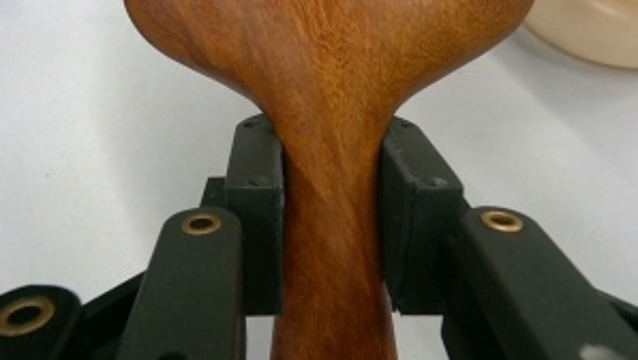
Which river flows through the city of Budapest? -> The Danube flows through Budapest.
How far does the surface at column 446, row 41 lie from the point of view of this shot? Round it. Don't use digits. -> Four inches
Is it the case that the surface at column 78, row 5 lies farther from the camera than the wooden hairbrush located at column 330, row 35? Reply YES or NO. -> YES
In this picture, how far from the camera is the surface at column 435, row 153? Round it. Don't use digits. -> Four inches
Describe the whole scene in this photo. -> A dark gripper with brass-coloured rings at its joints is closed around the narrow part of a smooth brown wooden object that widens toward the top. Below is a plain whitish surface. Part of a rounded cream object shows in the top right corner.
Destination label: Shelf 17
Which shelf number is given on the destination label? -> Shelf 17
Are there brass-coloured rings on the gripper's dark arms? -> Yes, there are.
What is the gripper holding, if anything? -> A brown wooden object, by its narrow part
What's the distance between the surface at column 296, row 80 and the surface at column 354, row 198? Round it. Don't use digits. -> One inch
